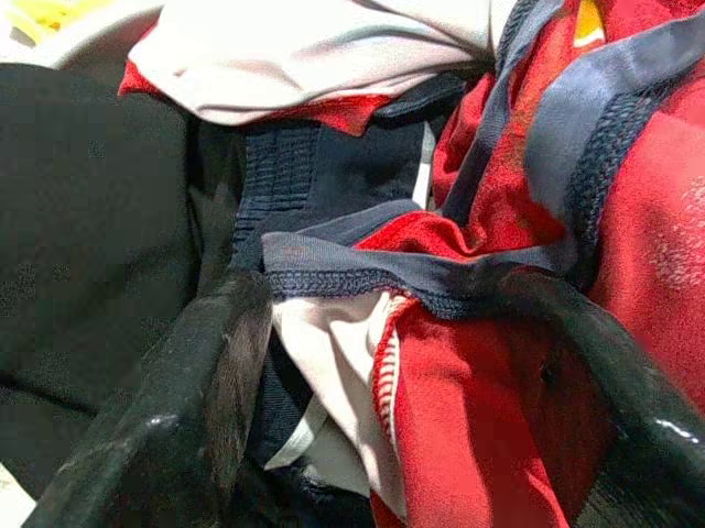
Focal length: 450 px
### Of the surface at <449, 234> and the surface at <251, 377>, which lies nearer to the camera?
the surface at <251, 377>

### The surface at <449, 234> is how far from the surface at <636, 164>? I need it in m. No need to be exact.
0.05 m

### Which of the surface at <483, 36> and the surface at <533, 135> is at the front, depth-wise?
the surface at <533, 135>

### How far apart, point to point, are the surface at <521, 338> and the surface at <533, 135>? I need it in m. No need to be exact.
0.04 m

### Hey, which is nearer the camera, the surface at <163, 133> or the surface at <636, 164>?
the surface at <636, 164>

